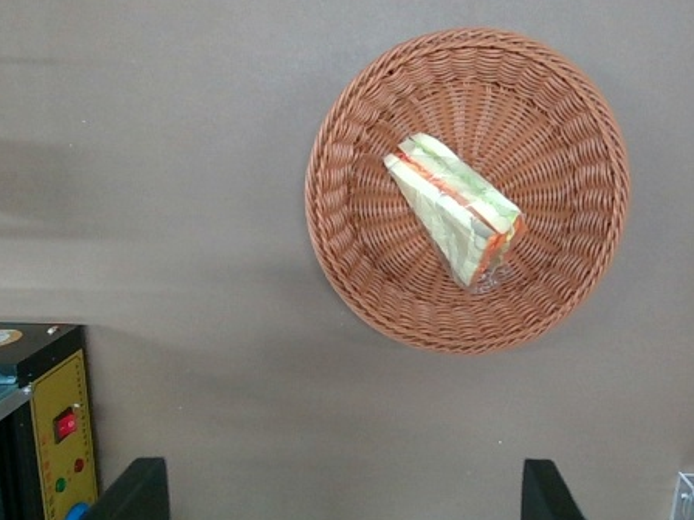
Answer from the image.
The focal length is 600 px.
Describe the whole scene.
A round, reddish-brown wicker basket sits on a plain grey surface, with a wrapped, wedge-shaped sandwich inside it. At the lower left is part of a black and yellow device with a red switch. Dark gripper fingers poke in at the bottom edge.

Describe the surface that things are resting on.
It is a plain, smooth grey surface.

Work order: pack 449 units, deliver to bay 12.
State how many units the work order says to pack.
The work order says to pack 449 units.

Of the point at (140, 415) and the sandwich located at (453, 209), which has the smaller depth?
The nearer one is the sandwich located at (453, 209).

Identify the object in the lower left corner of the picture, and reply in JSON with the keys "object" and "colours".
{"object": "device with a switch on its panel", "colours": ["black", "yellow"]}

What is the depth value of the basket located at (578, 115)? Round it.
Its depth is about 53 cm.

